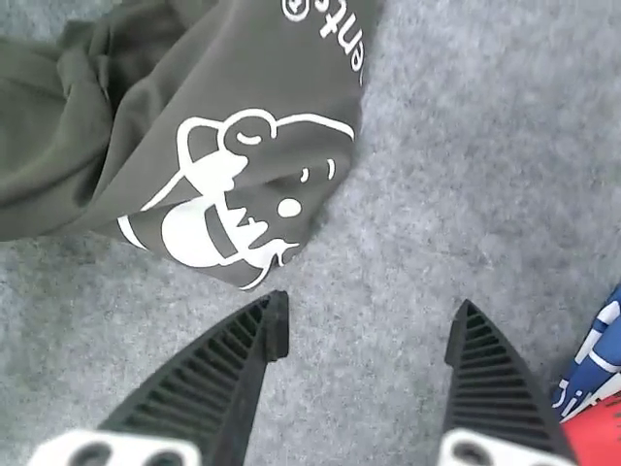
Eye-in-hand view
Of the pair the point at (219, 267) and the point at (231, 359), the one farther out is the point at (219, 267).
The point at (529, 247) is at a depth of 25.0 centimeters.
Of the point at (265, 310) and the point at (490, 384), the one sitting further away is the point at (265, 310).
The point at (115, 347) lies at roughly 25.4 centimeters from the camera.
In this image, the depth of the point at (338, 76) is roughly 22.9 centimeters.
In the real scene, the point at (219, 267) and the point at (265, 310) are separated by 10.9 centimeters, point to point.
